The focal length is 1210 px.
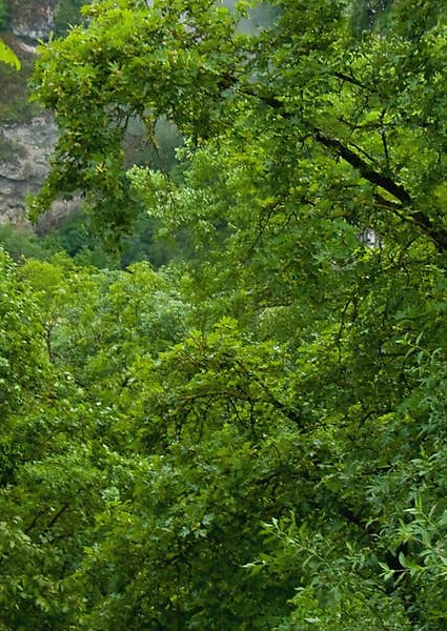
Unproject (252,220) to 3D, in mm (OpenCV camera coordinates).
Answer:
(323, -1035, 13200)

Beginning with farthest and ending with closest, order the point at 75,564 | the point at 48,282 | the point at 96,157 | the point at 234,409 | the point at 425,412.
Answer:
the point at 48,282
the point at 75,564
the point at 234,409
the point at 96,157
the point at 425,412

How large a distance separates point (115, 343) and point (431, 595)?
2009 cm

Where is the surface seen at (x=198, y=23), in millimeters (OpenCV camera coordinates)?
(-183, -2171, 9097)

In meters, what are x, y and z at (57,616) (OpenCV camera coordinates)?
(-1.82, 3.31, 13.38)

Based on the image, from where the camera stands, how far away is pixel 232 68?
8951 millimetres

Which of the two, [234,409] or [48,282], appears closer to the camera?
[234,409]

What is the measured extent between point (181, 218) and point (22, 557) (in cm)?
910

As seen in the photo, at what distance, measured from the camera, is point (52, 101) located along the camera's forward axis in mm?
8461

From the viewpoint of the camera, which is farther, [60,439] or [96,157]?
[60,439]

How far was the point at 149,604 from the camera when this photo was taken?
9296mm

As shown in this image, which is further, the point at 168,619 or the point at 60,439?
the point at 60,439

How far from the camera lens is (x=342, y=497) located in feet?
24.5

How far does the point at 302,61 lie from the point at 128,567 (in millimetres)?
4071

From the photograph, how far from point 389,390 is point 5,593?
5.37m

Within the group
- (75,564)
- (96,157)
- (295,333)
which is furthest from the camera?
(295,333)

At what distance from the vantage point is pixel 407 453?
6.92 meters

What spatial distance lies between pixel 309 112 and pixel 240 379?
2.38 meters

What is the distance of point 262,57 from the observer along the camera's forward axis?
29.6ft

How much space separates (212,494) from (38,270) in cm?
2355

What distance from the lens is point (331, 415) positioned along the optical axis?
920cm

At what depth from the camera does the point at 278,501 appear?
29.4ft

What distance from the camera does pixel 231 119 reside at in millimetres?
9108
